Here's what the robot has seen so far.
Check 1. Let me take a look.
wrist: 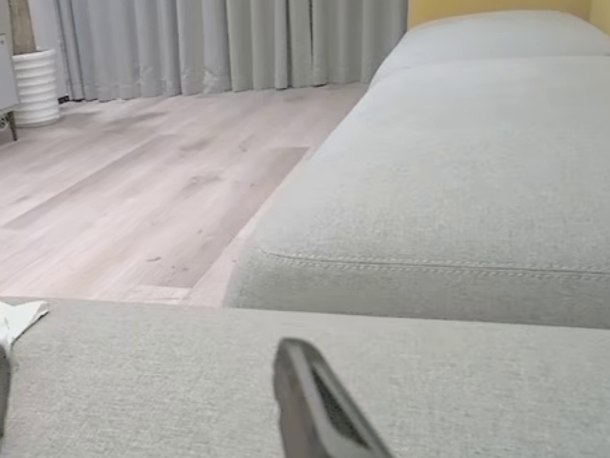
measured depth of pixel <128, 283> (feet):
4.5
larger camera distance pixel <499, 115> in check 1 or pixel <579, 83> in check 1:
pixel <579, 83> in check 1
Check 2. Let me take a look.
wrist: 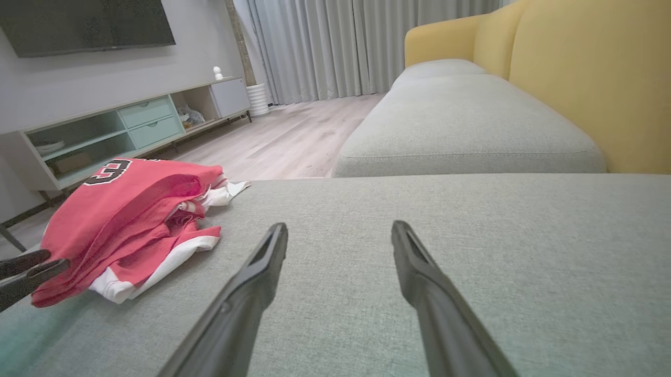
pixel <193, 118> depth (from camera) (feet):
8.1
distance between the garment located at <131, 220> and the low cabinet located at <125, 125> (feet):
6.7
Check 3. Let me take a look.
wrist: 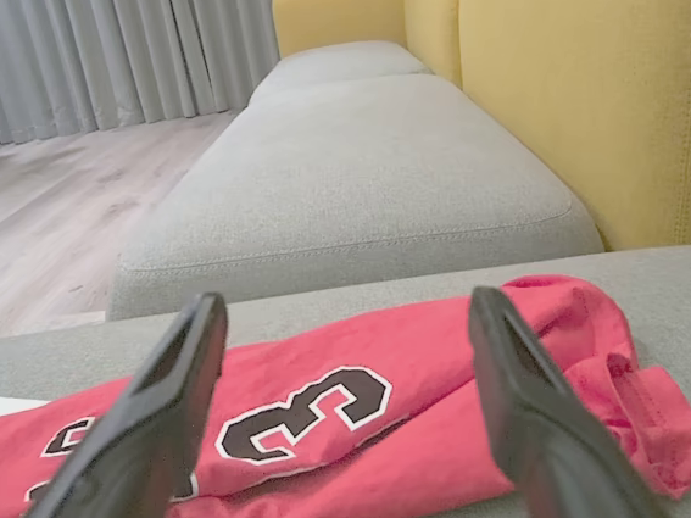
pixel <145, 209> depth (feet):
6.5
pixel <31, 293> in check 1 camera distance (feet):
4.4
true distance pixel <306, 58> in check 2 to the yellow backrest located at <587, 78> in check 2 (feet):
11.5
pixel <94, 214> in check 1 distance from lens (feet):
6.1
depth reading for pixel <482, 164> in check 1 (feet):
2.5
